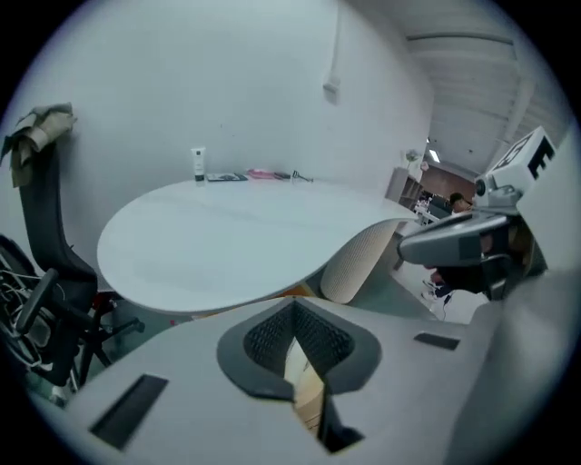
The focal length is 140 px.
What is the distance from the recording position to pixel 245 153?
0.55 meters

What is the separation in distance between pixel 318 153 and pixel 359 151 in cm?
37.2

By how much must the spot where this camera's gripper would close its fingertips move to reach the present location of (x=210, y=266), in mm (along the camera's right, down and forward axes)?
(-93, -16, 20)

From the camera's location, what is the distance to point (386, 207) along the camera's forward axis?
1.684 ft

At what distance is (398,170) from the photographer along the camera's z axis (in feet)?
3.52

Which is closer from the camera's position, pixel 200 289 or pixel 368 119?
pixel 200 289

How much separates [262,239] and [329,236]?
4.34 inches

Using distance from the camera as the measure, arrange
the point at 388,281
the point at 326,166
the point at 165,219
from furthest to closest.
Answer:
the point at 388,281, the point at 326,166, the point at 165,219

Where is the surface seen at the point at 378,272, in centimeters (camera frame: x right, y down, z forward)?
(95.3, 44.9, 131.5)

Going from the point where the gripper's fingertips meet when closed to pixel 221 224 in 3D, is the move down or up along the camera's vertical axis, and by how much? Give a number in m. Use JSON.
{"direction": "up", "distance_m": 0.063}

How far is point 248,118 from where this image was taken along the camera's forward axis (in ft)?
1.56

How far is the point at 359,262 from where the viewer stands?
70.9 cm

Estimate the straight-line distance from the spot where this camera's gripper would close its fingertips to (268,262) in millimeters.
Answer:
57

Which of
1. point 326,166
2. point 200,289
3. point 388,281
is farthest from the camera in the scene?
point 388,281

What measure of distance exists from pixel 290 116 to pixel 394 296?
1620 mm

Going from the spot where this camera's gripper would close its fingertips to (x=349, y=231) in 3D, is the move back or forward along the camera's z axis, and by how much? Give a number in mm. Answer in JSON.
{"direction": "forward", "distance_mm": 144}

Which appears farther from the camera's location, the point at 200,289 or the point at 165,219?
the point at 165,219

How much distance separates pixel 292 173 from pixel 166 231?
648 mm

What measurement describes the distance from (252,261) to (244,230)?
0.07 meters

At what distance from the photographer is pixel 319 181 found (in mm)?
779

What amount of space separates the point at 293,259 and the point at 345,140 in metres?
0.89

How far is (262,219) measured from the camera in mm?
242

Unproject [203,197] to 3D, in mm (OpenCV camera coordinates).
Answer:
(-210, -81, 295)

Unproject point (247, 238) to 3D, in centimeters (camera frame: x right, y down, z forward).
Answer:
(-6.0, 1.0, 18.5)

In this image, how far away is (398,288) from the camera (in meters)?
1.14

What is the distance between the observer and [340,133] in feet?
2.28

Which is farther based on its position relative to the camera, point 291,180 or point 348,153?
point 348,153
